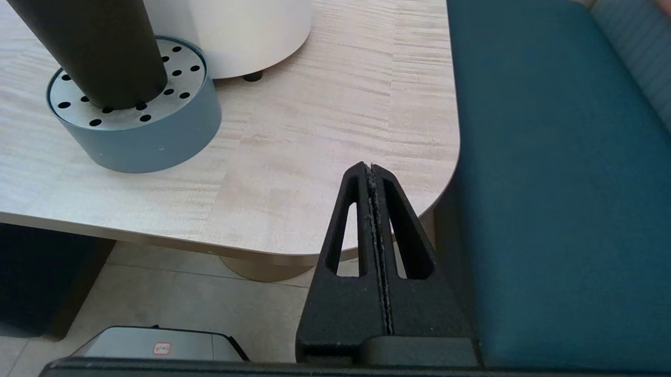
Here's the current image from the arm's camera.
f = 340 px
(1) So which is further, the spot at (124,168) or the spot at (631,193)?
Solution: the spot at (631,193)
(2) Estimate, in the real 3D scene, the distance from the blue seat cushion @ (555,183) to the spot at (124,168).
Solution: approximately 28.6 inches
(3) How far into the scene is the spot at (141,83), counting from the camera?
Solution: approximately 9.6 inches
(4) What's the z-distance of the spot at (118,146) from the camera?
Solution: approximately 9.7 inches
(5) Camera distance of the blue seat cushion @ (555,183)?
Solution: approximately 26.3 inches
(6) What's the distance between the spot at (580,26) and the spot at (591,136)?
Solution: approximately 18.6 inches
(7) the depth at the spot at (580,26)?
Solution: approximately 39.3 inches
